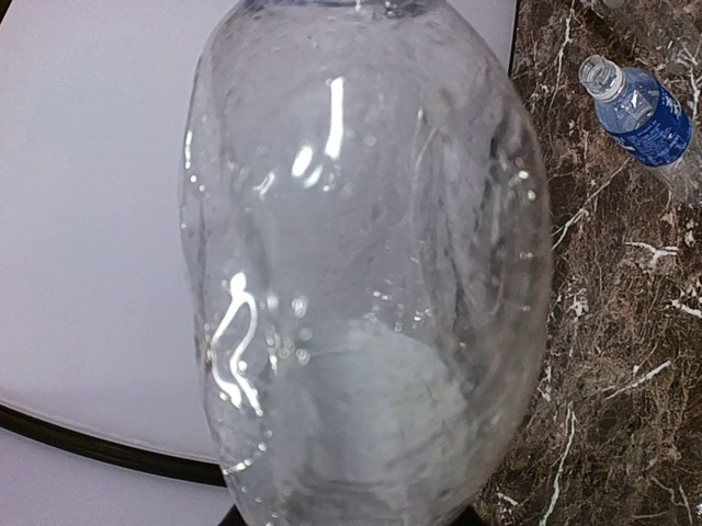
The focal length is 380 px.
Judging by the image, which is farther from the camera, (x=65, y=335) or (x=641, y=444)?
(x=65, y=335)

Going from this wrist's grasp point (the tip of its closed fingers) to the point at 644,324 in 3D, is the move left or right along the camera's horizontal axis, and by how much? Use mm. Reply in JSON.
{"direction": "right", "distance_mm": 308}

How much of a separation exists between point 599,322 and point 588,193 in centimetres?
16.7

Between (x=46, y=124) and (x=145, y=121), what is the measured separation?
0.177 meters

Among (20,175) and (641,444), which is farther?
(20,175)

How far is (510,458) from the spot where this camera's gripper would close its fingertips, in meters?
0.439

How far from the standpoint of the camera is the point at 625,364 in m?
0.306

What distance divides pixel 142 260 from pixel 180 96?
0.254 m

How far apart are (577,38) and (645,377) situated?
50.3cm

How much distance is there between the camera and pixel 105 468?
47.8cm

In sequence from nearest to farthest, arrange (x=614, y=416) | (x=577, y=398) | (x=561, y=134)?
(x=614, y=416) < (x=577, y=398) < (x=561, y=134)

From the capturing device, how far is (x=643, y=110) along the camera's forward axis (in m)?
0.193

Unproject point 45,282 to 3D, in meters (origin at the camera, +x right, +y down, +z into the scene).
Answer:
(-0.468, 0.028, 0.466)

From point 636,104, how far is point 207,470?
735 mm

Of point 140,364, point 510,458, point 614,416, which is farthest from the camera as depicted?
point 140,364

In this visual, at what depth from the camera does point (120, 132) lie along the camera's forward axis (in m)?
0.477

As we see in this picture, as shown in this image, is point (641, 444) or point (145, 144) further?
point (145, 144)

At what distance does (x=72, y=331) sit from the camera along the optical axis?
486mm

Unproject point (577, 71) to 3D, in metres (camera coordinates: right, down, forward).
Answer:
(0.357, -0.291, 0.441)

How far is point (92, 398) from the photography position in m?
0.504

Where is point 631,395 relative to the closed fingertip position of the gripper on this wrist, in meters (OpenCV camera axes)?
(0.292, 0.079, 0.196)

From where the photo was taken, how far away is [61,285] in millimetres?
475

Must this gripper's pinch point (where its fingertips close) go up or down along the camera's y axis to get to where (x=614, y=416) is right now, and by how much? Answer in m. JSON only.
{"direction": "down", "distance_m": 0.105}

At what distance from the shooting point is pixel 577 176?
1.400ft

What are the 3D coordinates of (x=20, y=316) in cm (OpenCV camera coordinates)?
(-52.7, 8.5, 45.6)

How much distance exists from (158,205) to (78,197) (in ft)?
0.444

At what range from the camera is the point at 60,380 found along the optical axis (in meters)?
0.486
